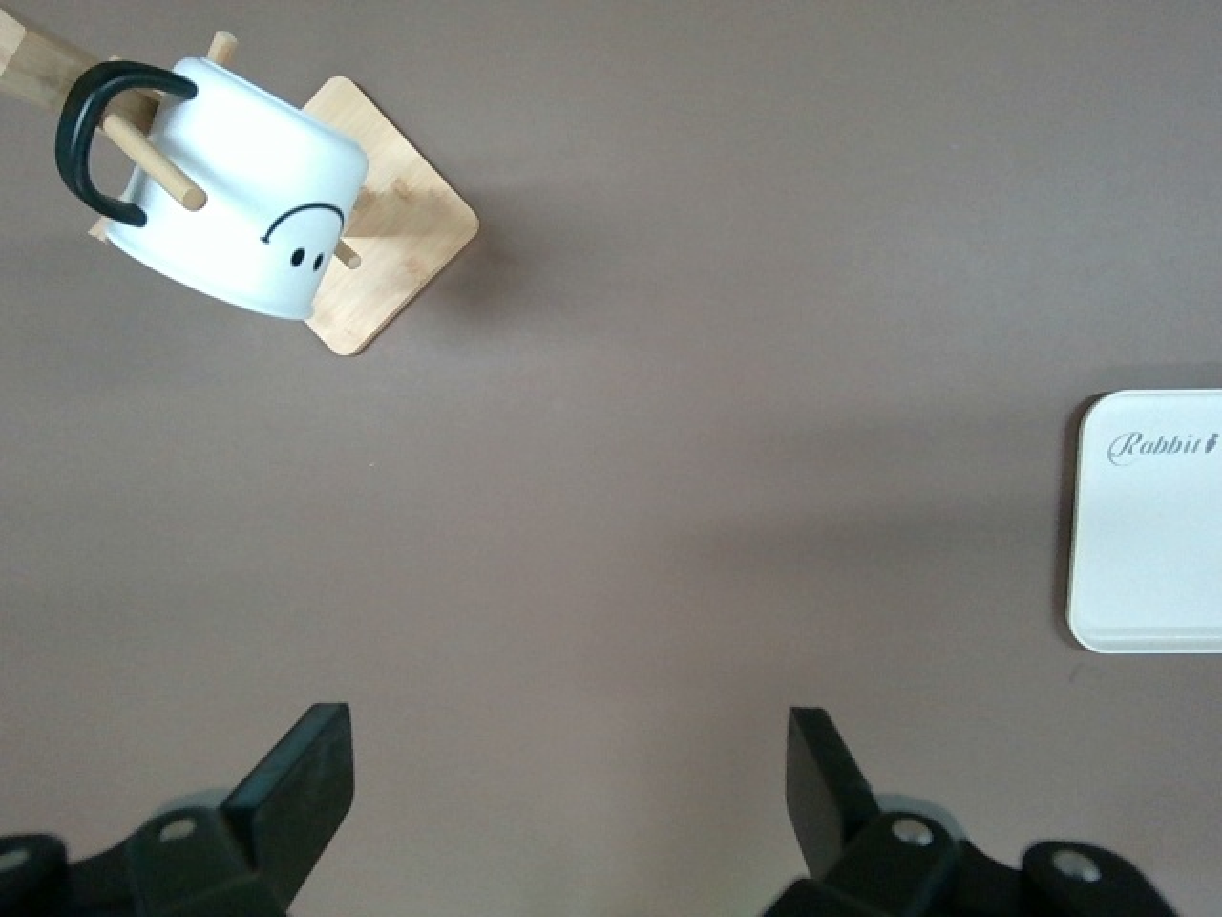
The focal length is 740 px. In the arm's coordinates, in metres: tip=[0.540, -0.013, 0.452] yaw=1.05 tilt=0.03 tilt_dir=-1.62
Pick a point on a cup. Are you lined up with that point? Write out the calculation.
Cup: pixel (281, 176)
Spot straight below the gripper: (622, 484)
Offset right in the picture ≈ -0.135 m
Offset up in the picture ≈ 0.174 m
Picture right, in the arm's axes = (cos(yaw), sin(yaw)) = (cos(1.05), sin(1.05)) = (0.498, 0.867)
Picture up, in the arm's axes = (-sin(yaw), cos(yaw)) = (-0.867, 0.498)
Move = offset right × picture right + offset up × picture up = -0.135 × (0.498, 0.867) + 0.174 × (-0.867, 0.498) = (-0.218, -0.030) m
Goal = tip + move = (0.540, -0.013) + (-0.218, -0.030) = (0.322, -0.043) m
Distance to move = √((-0.218)² + (-0.030)²) = 0.220 m
Lined up (within 0.02 m)? 0.220 ≥ 0.02, so no
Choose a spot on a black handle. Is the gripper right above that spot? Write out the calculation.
Black handle: pixel (111, 77)
Spot straight below the gripper: (622, 484)
Offset right in the picture ≈ -0.187 m
Offset up in the picture ≈ 0.206 m
Picture right, in the arm's axes = (cos(yaw), sin(yaw)) = (cos(1.05), sin(1.05)) = (0.498, 0.867)
Picture up, in the arm's axes = (-sin(yaw), cos(yaw)) = (-0.867, 0.498)
Move = offset right × picture right + offset up × picture up = -0.187 × (0.498, 0.867) + 0.206 × (-0.867, 0.498) = (-0.272, -0.060) m
Goal = tip + move = (0.540, -0.013) + (-0.272, -0.060) = (0.268, -0.073) m
Distance to move = √((-0.272)² + (-0.060)²) = 0.279 m
Lined up (within 0.02 m)? 0.279 ≥ 0.02, so no
